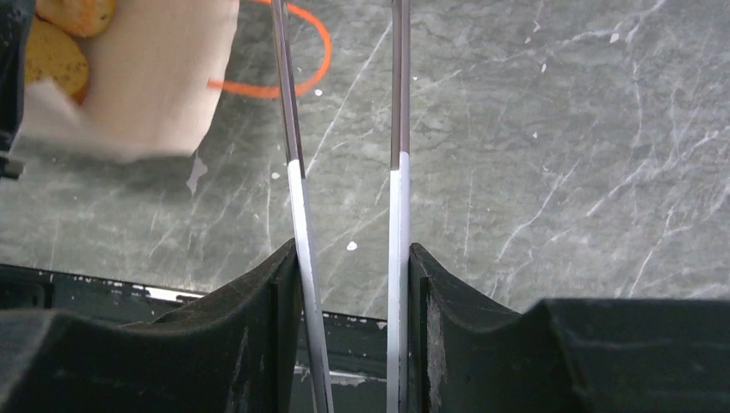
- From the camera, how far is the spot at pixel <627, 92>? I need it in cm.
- 37.2 cm
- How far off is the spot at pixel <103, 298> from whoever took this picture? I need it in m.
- 0.395 m
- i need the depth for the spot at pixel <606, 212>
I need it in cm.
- 38.1 cm
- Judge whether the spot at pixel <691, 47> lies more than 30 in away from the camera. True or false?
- False
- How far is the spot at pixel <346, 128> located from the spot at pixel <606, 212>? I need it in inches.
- 11.0 in
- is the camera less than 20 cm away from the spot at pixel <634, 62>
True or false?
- False
